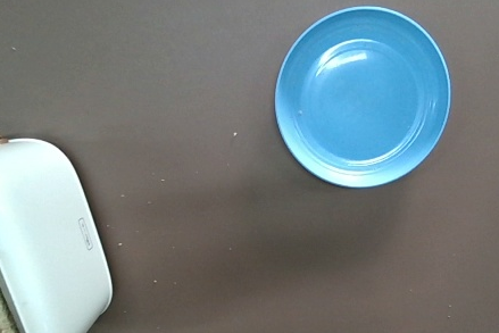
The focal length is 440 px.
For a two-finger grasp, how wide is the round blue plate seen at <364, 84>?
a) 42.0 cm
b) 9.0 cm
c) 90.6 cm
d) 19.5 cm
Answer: d)
